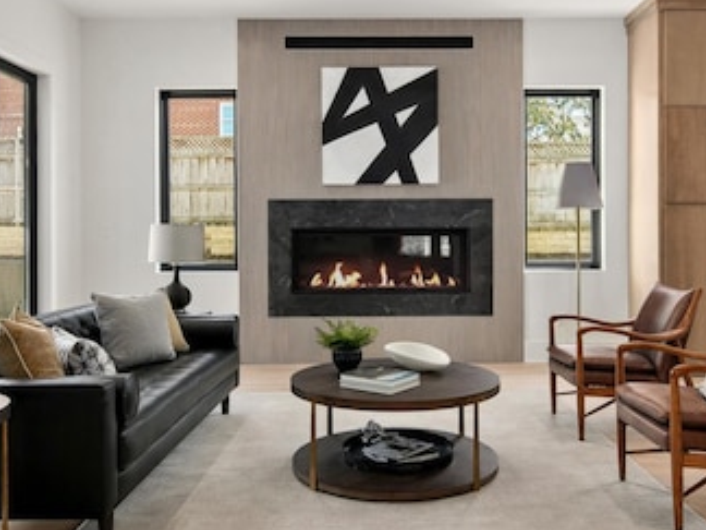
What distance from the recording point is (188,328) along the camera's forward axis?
15.3ft

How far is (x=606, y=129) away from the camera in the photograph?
6.60m

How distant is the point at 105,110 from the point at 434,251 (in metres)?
2.96

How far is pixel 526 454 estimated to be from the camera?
3.74m

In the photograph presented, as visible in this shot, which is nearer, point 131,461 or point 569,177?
point 131,461

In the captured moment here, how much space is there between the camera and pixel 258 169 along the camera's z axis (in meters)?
6.65

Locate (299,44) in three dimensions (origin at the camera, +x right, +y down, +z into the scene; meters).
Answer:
(-0.42, -1.78, 6.62)

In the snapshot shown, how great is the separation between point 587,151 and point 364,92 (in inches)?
76.9

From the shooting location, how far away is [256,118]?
21.8 ft

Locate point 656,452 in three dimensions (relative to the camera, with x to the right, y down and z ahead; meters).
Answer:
(1.46, 0.90, 3.74)

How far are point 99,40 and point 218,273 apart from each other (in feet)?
7.06

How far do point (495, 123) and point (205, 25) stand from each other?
2509 millimetres

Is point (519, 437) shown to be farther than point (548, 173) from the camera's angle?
No

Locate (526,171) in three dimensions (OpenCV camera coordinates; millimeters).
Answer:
(1458, -780, 6687)

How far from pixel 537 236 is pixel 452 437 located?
11.3 ft

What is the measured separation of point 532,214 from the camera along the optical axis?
6786mm

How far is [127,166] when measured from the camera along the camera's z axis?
22.3 feet

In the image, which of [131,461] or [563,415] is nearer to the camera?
[131,461]

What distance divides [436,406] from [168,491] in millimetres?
1163

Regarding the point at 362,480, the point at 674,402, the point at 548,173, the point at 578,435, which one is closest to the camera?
the point at 674,402

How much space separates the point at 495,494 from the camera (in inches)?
125

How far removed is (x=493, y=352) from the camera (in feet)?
21.6

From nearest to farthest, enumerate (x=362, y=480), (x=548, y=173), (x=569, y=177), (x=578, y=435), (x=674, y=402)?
(x=674, y=402), (x=362, y=480), (x=578, y=435), (x=569, y=177), (x=548, y=173)
